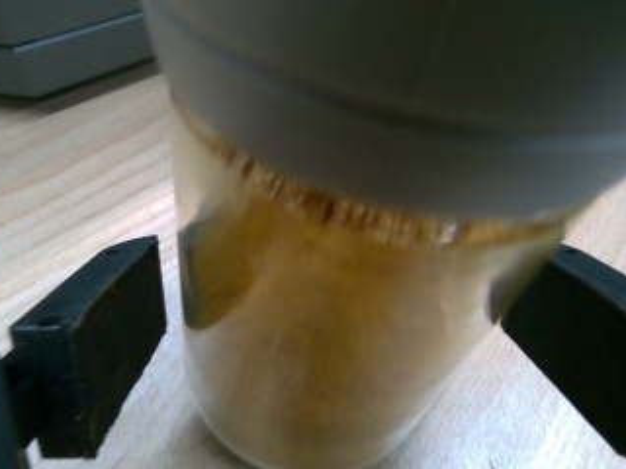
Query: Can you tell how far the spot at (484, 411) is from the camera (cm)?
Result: 8.8 cm
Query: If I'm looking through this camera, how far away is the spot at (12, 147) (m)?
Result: 0.128 m
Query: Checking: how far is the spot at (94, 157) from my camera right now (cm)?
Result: 13.0 cm
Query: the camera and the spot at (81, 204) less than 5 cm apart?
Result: no
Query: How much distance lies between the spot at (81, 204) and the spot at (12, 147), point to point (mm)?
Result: 36 mm
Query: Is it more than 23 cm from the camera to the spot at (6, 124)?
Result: no
